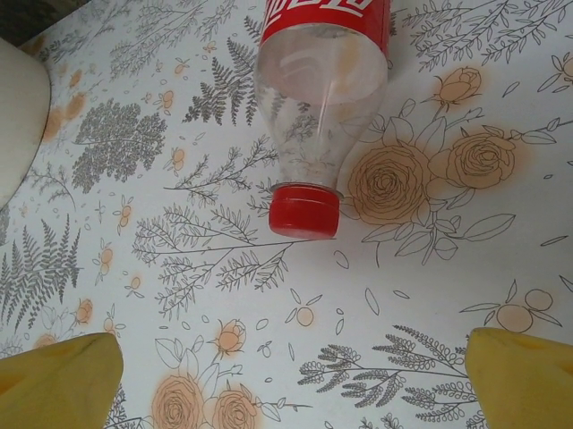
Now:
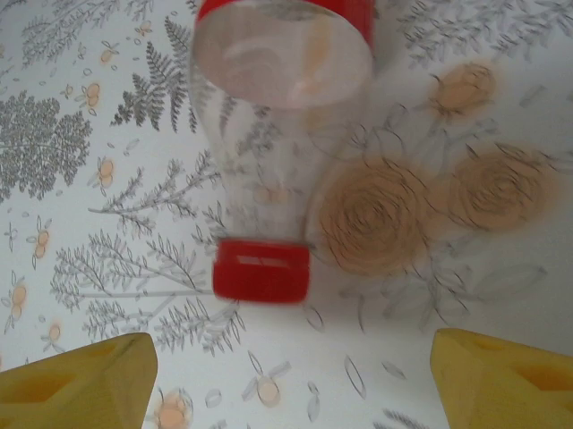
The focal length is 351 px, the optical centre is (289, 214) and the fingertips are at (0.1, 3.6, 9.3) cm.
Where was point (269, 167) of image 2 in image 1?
[308, 148]
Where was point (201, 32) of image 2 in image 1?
[264, 48]
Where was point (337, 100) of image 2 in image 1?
[360, 94]
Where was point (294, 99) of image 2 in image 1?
[329, 97]
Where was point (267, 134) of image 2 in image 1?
[307, 124]
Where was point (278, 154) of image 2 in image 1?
[316, 138]
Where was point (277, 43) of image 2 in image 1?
[317, 54]
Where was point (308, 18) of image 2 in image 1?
[340, 36]
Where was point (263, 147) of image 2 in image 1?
[304, 134]
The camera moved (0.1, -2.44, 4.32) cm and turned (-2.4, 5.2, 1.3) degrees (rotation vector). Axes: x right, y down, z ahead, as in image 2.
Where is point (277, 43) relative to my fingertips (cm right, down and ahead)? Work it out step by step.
Same point in image 1: (317, 54)
Lens distortion: small
With the camera's turn undone = (317, 54) rotated by (2.4, -5.2, -1.3) degrees = (281, 36)
Parallax in y = 36 − 43 = -7 px, too small to triangulate
Depth ≈ 10.1 cm
Right of the camera = (x − centre x) × depth ÷ focal length = (277 − 289) × 10.1 ÷ 351 = -0.3 cm
Down from the camera = (y − centre y) × depth ÷ focal length = (43 − 214) × 10.1 ÷ 351 = -4.9 cm
Offset = (right, down, depth) − fingertips = (-0.3, -4.9, 10.1) − (0.1, 3.6, 9.3) = (-0.4, -8.5, 0.8) cm
Between the fingers? no
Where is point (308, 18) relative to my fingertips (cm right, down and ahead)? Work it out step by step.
Same point in image 1: (340, 36)
Lens distortion: small
With the camera's turn undone = (340, 36) rotated by (2.4, -5.2, -1.3) degrees = (304, 18)
Parallax in x = 304 − 308 = -4 px, too small to triangulate
Depth ≈ 9.9 cm
Right of the camera = (x − centre x) × depth ÷ focal length = (308 − 289) × 9.9 ÷ 351 = 0.5 cm
Down from the camera = (y − centre y) × depth ÷ focal length = (18 − 214) × 9.9 ÷ 351 = -5.5 cm
Offset = (right, down, depth) − fingertips = (0.5, -5.5, 9.9) − (0.1, 3.6, 9.3) = (0.4, -9.1, 0.6) cm
Between the fingers? no
